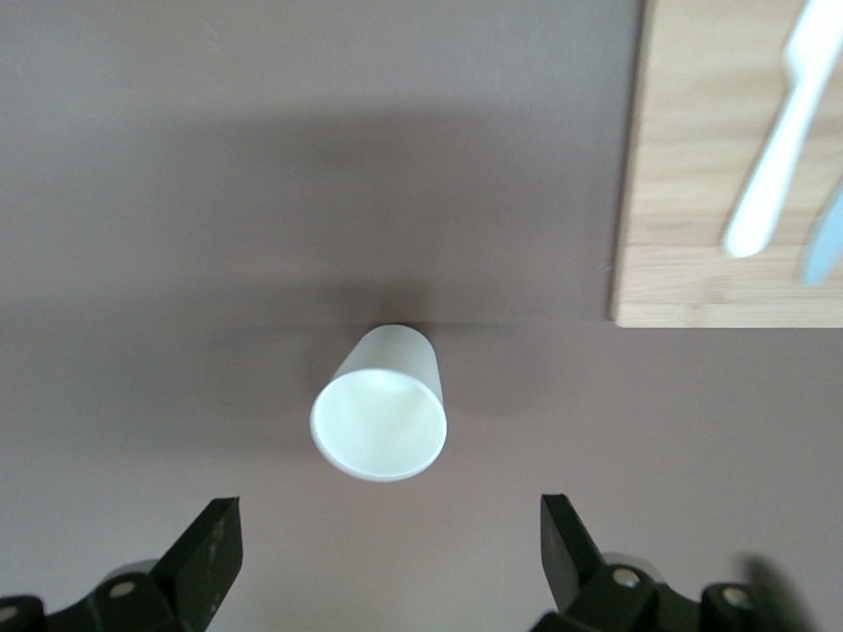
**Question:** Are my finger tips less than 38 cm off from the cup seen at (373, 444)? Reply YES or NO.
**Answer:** YES

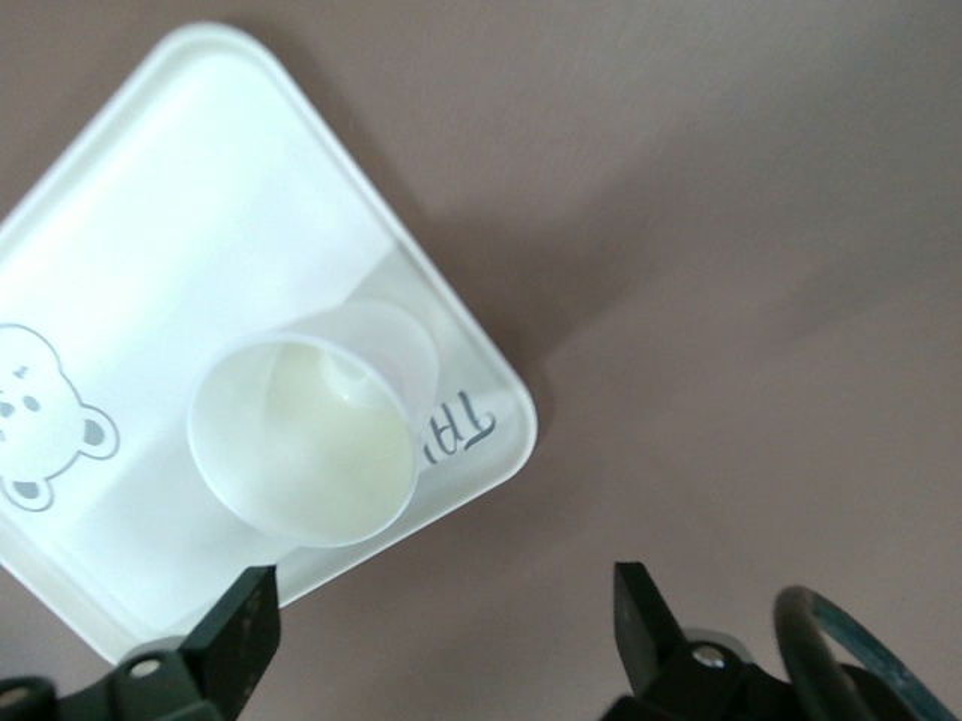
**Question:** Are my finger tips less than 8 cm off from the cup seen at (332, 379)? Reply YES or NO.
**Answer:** NO

